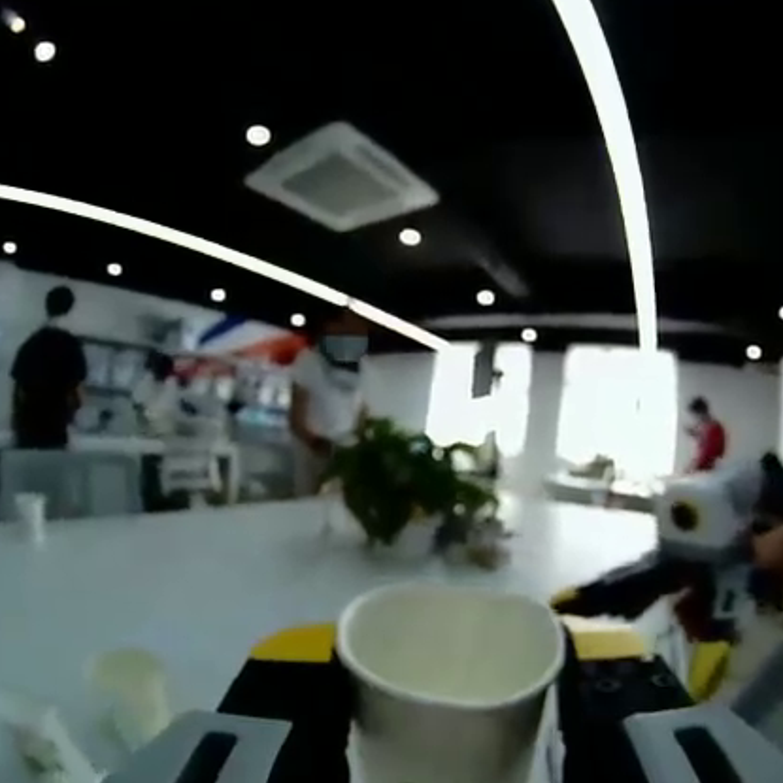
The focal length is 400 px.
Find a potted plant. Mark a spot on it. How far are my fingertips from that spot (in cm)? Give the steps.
Where the fingertips would meet: at (435, 609), depth ≈ 12.4 cm
Potted plant: at (399, 480), depth ≈ 75.0 cm
Forward = object depth - fingertip depth = 75.0 - 12.4 = 62.6 cm
Right of the fingertips ≈ -8.0 cm
Down from the fingertips ≈ -0.2 cm
Straight-line distance = √(forward² + right² + down²) = √(62.6² + (-8.0)² + (-0.2)²) = 63.1 cm
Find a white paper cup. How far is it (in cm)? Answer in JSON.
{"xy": [453, 668], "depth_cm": 10.7}
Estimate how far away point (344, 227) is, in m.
2.45
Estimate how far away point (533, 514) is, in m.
1.57
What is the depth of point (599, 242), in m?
2.92
